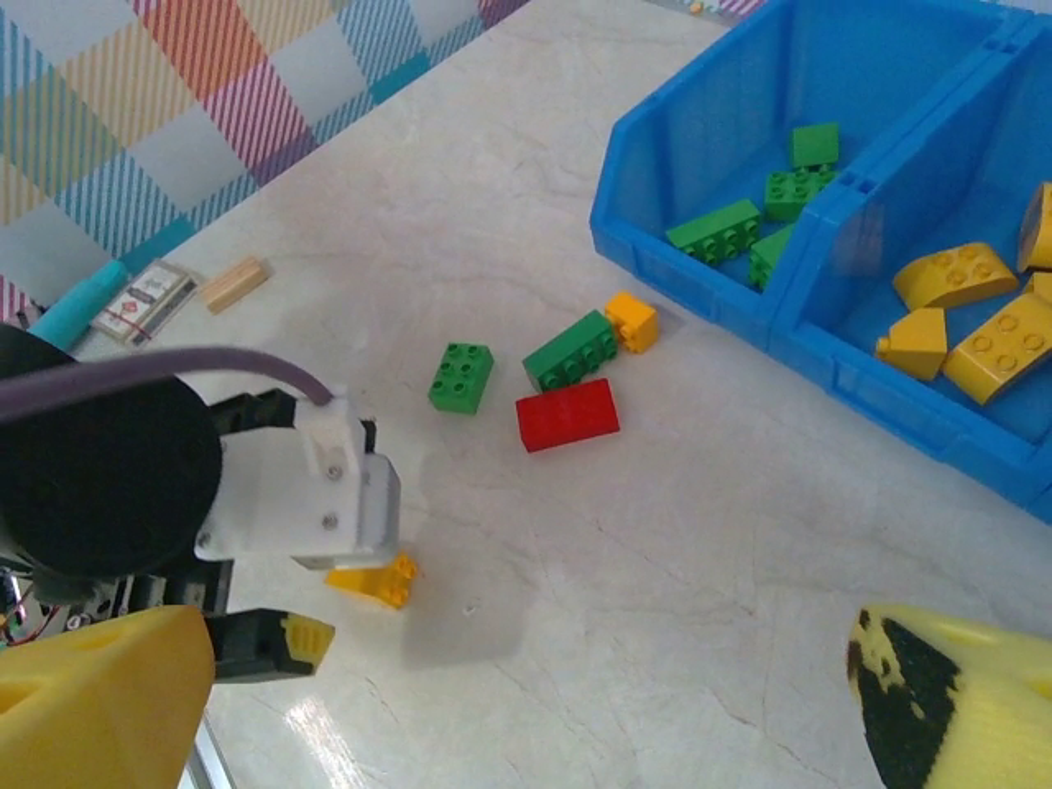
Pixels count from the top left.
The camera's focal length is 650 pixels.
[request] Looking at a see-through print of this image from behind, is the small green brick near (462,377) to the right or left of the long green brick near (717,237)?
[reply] Right
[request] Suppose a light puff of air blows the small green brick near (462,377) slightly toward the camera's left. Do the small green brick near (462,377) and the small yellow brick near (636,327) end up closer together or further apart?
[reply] Further apart
